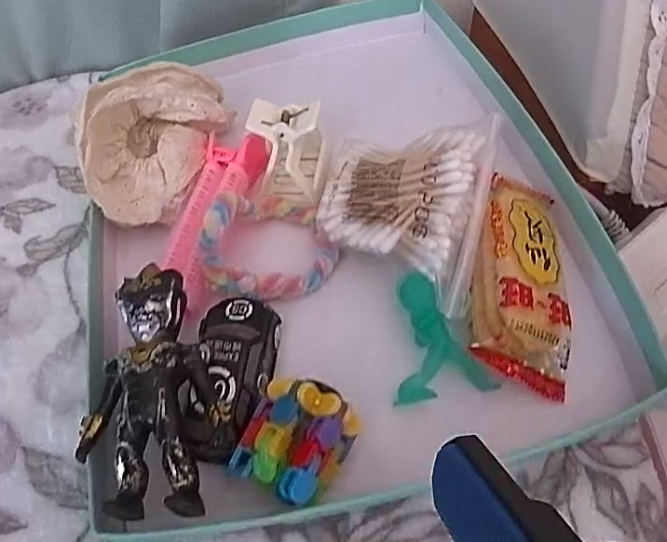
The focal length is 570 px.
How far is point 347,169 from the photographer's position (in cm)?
26.5

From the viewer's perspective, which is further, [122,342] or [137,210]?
[137,210]

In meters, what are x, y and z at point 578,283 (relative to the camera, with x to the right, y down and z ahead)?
(0.118, 0.006, 0.257)

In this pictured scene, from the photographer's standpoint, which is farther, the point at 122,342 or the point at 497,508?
the point at 122,342

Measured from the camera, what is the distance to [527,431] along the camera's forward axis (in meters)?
0.221

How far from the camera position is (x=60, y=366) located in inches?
9.67

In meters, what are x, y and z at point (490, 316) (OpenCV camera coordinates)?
(0.062, 0.017, 0.218)

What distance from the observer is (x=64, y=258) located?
0.289 m

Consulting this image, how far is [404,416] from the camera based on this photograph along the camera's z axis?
0.747ft

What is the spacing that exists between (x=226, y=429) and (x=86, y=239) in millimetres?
159

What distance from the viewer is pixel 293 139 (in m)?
0.266

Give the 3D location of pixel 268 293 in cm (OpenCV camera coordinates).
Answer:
(-2.9, 1.0, 25.6)

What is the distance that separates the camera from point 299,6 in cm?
39.7

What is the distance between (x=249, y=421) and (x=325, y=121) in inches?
7.44

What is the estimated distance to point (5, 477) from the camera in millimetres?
207

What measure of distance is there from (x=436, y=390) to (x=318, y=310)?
64 millimetres

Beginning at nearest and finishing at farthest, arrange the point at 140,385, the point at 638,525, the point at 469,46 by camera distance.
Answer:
the point at 140,385, the point at 638,525, the point at 469,46

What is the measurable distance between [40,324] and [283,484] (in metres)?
0.157

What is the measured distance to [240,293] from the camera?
25.2 centimetres

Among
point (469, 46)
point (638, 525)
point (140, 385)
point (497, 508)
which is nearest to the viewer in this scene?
point (497, 508)

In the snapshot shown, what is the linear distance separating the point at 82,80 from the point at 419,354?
32.5 cm

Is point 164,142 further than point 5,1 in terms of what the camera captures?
No

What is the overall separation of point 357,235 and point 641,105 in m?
0.174
